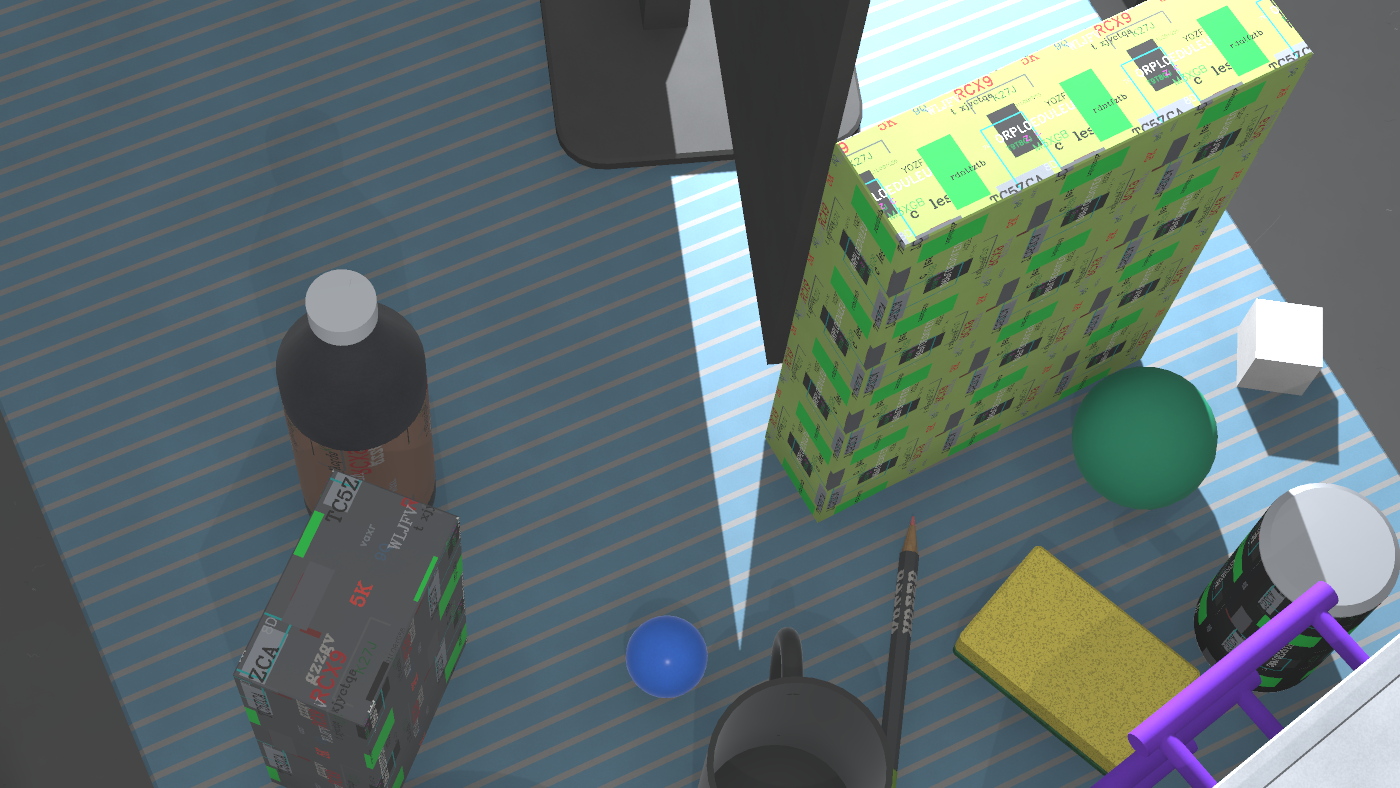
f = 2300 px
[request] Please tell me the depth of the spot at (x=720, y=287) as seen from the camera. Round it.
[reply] roughly 122 cm
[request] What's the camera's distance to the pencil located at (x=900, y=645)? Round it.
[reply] roughly 114 cm
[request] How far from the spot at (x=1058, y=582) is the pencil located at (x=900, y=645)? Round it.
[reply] roughly 8 cm
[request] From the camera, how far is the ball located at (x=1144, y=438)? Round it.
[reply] roughly 113 cm
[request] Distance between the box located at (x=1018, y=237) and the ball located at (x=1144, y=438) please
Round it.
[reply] roughly 21 cm
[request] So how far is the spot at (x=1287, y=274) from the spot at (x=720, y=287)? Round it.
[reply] roughly 105 cm
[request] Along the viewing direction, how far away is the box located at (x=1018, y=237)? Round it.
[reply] roughly 96 cm
